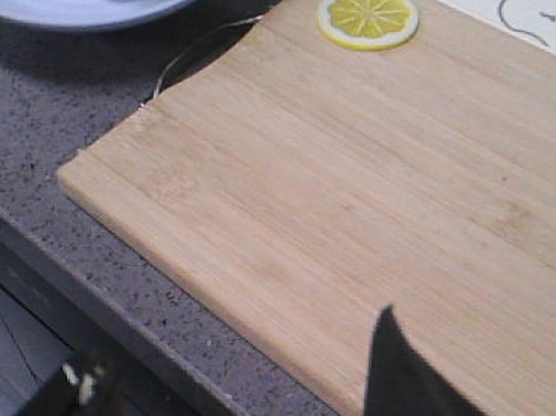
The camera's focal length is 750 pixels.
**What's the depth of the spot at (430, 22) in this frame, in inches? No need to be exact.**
17 inches

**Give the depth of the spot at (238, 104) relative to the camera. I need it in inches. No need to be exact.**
16 inches

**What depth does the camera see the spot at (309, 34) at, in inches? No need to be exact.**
17 inches

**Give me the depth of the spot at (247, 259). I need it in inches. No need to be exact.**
13 inches

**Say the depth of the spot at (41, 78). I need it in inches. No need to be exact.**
17 inches

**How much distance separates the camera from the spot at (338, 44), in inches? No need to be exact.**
17 inches

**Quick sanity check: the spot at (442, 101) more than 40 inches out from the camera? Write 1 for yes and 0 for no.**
0

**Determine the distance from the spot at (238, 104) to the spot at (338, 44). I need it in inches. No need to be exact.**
3 inches

